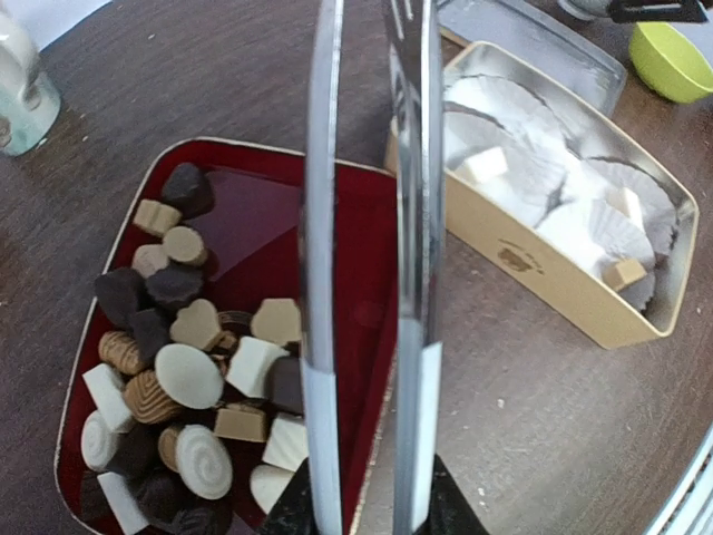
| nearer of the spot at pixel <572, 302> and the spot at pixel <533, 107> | the spot at pixel <572, 302> |
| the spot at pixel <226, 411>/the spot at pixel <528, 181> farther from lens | the spot at pixel <528, 181> |
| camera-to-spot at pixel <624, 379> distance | 19.7 cm |
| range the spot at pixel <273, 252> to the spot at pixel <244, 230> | 2.3 cm |
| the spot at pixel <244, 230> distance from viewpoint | 20.9 cm |
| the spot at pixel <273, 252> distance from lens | 20.6 cm |
